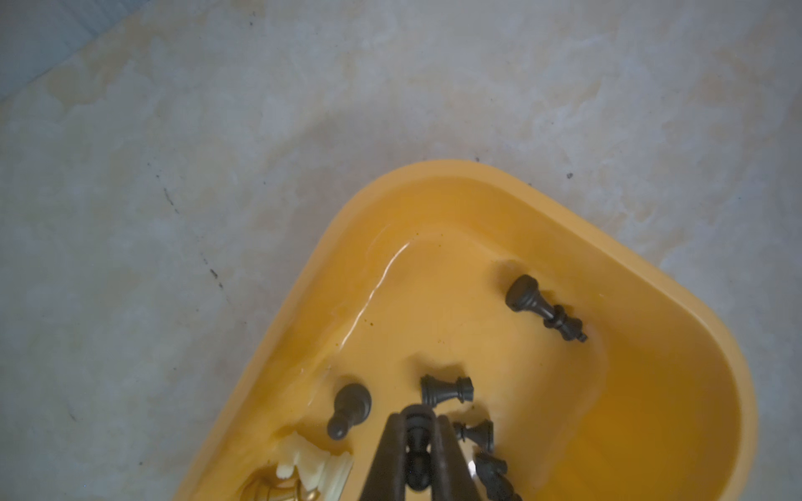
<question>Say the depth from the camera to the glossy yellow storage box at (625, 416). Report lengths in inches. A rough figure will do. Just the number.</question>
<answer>5</answer>
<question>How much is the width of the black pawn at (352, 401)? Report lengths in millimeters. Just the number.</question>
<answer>19</answer>
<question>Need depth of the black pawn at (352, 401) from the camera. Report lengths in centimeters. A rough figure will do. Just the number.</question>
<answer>15</answer>
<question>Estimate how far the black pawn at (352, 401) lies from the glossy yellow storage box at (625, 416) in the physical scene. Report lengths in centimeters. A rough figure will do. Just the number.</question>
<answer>13</answer>
